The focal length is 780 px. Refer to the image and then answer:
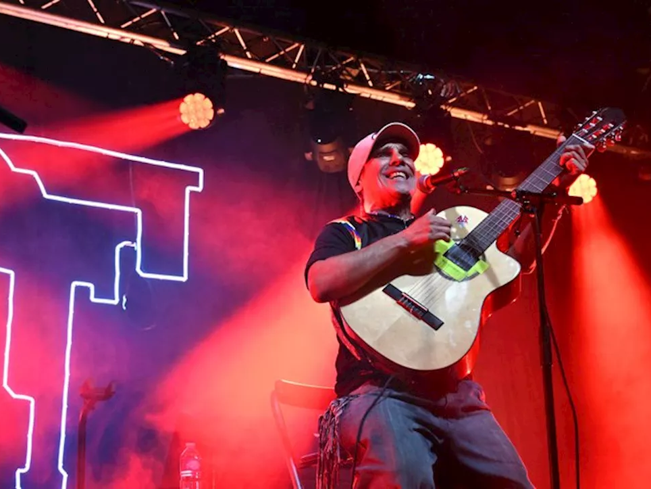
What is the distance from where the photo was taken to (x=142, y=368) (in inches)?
230

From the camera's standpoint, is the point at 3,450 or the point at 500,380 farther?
the point at 500,380

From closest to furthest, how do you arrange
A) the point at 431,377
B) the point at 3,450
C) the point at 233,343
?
1. the point at 431,377
2. the point at 3,450
3. the point at 233,343

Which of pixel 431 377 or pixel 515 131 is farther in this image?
pixel 515 131

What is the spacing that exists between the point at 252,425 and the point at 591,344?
359cm

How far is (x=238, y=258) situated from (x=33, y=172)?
1761mm

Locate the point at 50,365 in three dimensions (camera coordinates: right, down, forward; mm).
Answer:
(-1953, 860, 5515)

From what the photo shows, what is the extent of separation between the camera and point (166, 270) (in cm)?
619

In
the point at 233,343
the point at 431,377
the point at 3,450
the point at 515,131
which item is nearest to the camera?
the point at 431,377

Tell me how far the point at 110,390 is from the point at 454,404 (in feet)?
8.66

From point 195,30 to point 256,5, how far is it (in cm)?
62

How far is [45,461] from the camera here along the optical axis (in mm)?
5328

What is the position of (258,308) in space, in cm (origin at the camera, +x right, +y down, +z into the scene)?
(-55, 53, 650)

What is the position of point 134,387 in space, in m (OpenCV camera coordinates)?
(-1.42, 1.06, 5.78)

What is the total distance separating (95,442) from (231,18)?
336 cm

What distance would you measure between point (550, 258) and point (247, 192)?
323cm

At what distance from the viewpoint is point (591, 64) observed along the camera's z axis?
24.6ft

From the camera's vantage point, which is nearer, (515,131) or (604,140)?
(604,140)

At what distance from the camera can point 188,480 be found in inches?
222

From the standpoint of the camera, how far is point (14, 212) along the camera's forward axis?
18.6 feet

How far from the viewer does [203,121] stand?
6210mm

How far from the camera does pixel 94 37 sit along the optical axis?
251 inches

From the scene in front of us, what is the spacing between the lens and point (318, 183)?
7.10 metres
